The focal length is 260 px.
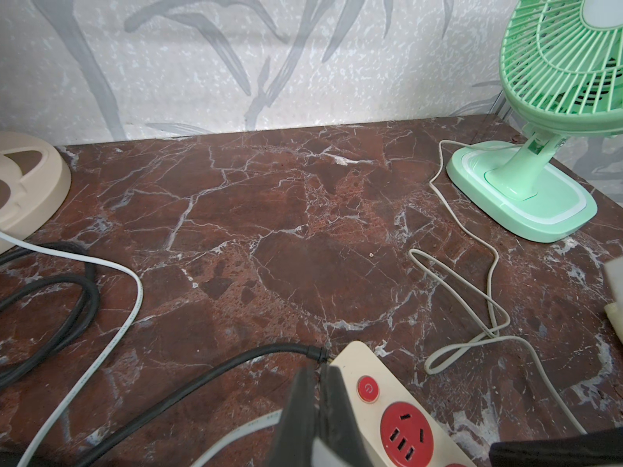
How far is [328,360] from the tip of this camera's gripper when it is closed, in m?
0.147

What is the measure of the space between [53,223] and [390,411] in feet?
1.244

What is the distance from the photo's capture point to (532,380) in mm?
240

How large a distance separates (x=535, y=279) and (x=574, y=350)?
3.11 inches

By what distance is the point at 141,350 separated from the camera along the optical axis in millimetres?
224

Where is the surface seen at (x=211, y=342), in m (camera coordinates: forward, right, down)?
(0.233, -0.088, 0.090)

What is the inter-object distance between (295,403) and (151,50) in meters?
0.458

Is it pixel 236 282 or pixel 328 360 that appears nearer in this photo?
pixel 328 360

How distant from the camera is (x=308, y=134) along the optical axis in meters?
0.463

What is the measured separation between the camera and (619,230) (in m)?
0.389

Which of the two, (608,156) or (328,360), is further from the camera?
(608,156)

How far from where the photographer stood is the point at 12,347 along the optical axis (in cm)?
21.6

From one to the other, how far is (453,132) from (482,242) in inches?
11.12

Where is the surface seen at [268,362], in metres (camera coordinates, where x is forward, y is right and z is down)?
(0.227, -0.036, 0.105)

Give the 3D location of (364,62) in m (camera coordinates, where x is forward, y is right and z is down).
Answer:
(0.469, 0.096, -0.289)

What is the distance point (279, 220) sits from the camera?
1.086 ft

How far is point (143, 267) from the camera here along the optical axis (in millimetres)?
272

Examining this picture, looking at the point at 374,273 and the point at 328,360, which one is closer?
the point at 328,360

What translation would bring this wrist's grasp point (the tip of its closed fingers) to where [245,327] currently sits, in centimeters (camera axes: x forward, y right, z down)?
(14.9, -6.3, 3.1)

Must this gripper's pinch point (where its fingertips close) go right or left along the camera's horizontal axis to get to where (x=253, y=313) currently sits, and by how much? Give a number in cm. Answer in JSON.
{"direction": "left", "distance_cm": 5.7}

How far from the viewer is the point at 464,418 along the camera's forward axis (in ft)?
0.708

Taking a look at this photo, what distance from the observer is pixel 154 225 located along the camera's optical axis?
1.006ft

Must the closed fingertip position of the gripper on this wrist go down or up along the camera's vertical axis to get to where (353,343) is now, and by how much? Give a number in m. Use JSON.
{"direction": "down", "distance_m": 0.035}

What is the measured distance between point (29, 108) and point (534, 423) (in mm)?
668

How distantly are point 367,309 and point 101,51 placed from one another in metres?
0.453

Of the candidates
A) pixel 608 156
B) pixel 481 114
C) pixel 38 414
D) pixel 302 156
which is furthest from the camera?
pixel 481 114

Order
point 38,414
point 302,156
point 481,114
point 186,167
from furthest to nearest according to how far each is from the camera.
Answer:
point 481,114
point 302,156
point 186,167
point 38,414
